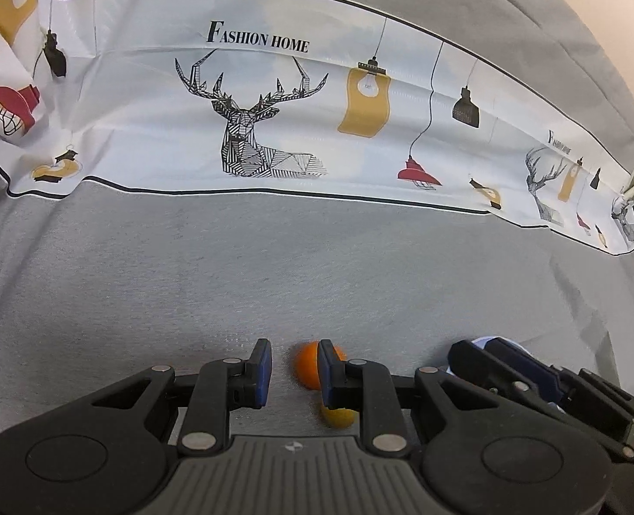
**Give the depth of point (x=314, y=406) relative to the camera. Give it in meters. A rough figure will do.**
0.23m

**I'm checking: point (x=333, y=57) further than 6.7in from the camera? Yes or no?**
yes

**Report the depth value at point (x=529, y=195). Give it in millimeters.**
587mm

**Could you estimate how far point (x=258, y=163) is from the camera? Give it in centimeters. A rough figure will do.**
36cm

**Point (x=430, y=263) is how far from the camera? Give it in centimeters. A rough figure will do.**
36cm

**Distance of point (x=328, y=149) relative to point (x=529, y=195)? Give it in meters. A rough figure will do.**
0.48m

